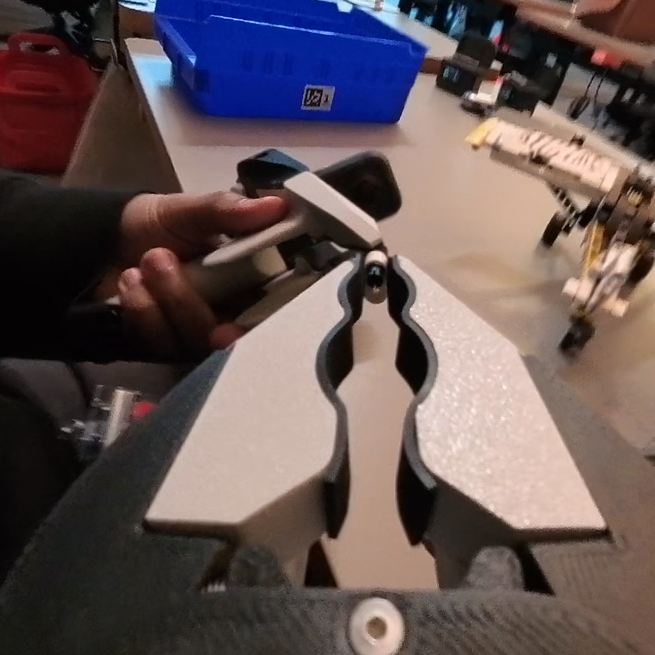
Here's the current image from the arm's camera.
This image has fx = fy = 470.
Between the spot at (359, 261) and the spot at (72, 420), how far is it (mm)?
about 271 millimeters

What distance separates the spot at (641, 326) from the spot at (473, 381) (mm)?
about 372 millimeters

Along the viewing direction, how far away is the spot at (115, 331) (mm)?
about 252 millimeters

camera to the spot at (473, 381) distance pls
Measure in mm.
about 86 millimeters

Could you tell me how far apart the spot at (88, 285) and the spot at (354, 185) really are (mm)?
about 161 millimeters

